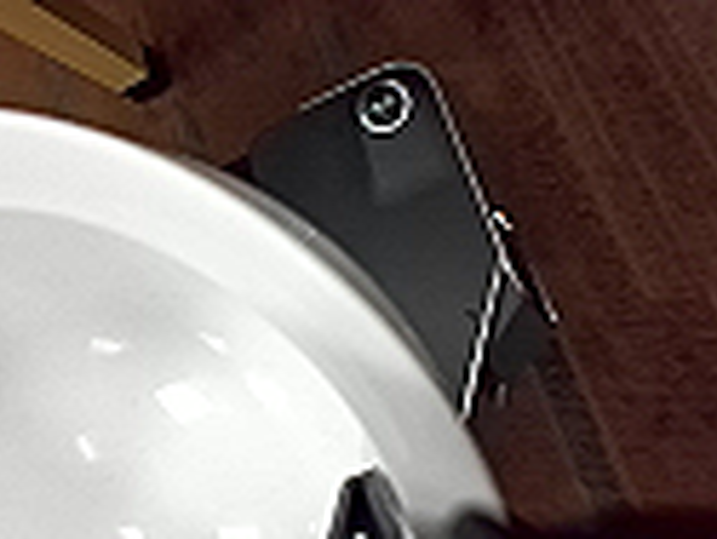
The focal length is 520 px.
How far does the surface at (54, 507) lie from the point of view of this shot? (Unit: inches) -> approximately 6.0 in
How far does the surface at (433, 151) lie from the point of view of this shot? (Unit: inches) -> approximately 21.5 in
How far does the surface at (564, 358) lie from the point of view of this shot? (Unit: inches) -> approximately 28.6 in
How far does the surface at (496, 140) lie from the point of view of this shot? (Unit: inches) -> approximately 30.4 in
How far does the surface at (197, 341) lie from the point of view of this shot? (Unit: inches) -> approximately 6.2 in
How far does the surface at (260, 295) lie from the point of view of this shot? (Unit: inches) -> approximately 4.8 in
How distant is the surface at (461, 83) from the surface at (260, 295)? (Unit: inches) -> approximately 29.6 in
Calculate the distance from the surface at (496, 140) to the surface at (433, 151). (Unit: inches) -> approximately 10.4 in
